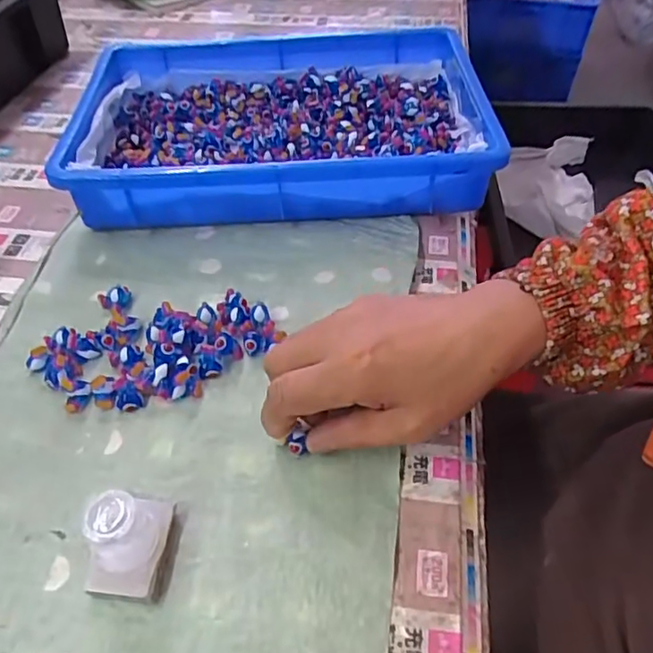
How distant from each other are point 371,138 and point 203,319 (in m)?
0.234

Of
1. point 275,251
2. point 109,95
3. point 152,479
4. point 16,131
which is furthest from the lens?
point 16,131

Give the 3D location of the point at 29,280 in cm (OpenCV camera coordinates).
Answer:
(-23.3, -3.6, 45.4)

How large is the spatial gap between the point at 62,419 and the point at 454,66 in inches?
18.66

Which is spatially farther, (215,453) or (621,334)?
(215,453)

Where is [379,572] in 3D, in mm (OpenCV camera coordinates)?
(28, 129, 304)

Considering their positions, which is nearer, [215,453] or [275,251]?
[215,453]

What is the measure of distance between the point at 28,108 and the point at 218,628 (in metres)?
0.570

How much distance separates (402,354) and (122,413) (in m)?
0.189

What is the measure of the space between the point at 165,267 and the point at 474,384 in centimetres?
27.3

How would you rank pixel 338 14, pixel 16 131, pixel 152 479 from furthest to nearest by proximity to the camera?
pixel 338 14 → pixel 16 131 → pixel 152 479

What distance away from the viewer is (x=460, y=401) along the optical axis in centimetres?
30.6

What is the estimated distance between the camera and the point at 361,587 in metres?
0.299

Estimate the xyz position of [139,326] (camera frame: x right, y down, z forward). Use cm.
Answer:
(-13.3, 0.0, 41.5)

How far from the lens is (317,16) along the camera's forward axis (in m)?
0.724

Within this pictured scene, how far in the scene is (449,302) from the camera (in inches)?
13.01

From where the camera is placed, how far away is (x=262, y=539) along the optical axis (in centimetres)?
31.6

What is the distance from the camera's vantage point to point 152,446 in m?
0.359

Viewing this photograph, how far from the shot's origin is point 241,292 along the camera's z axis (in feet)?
1.421

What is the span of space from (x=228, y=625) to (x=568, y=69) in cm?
160.0

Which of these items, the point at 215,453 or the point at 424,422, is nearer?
the point at 424,422

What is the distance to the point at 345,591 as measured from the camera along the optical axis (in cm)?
29.8

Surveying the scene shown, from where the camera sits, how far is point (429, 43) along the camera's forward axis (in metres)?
0.590
